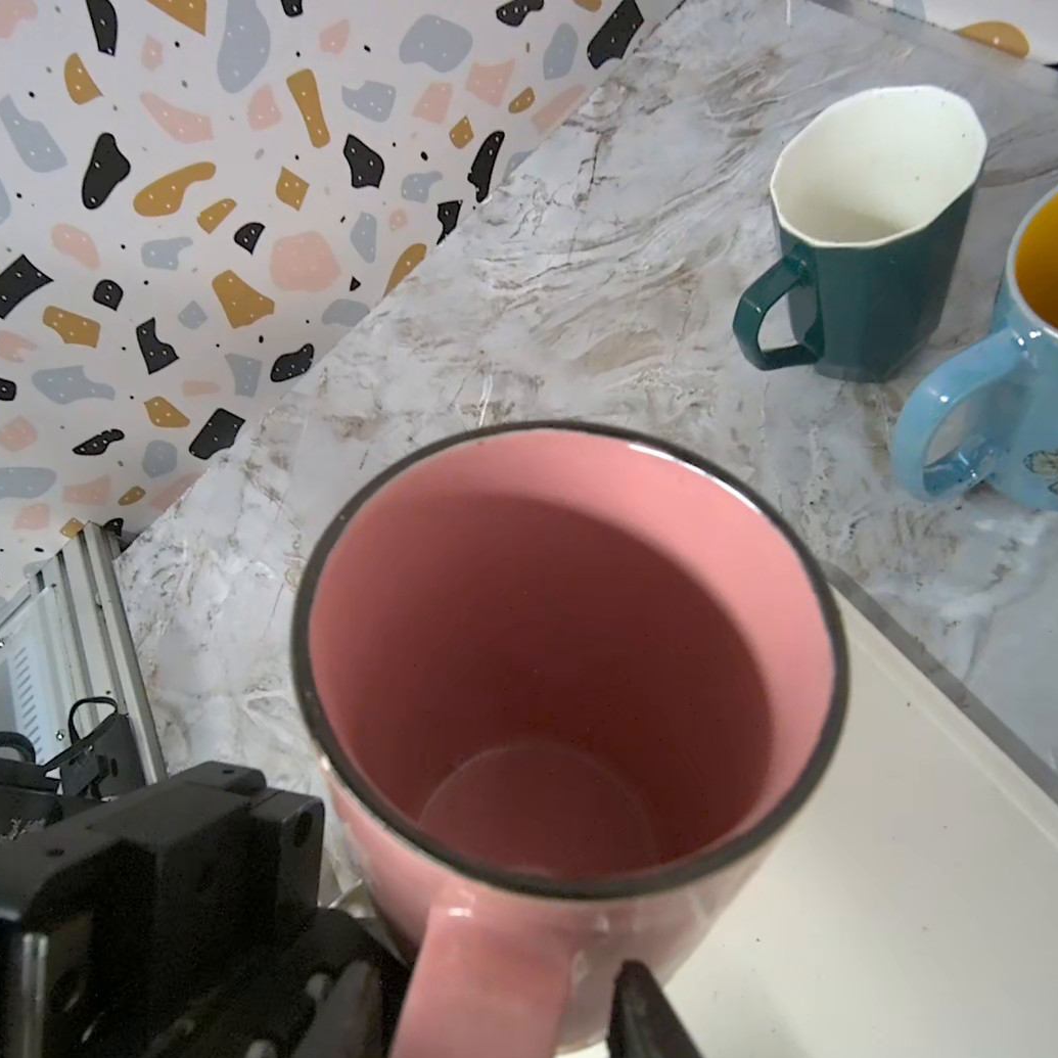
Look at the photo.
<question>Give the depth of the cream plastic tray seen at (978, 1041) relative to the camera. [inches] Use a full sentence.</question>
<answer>Relative to the camera, the cream plastic tray seen at (978, 1041) sits at a depth of 11 inches.</answer>
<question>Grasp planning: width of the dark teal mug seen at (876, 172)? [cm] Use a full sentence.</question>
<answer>Side to side, the width of the dark teal mug seen at (876, 172) is about 8 centimetres.</answer>
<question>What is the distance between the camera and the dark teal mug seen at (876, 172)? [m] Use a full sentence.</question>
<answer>From where the picture was taken, the dark teal mug seen at (876, 172) is about 0.33 metres away.</answer>
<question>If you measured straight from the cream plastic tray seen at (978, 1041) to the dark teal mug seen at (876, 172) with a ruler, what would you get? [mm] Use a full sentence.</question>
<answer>The direct distance between the cream plastic tray seen at (978, 1041) and the dark teal mug seen at (876, 172) works out to 366 millimetres.</answer>
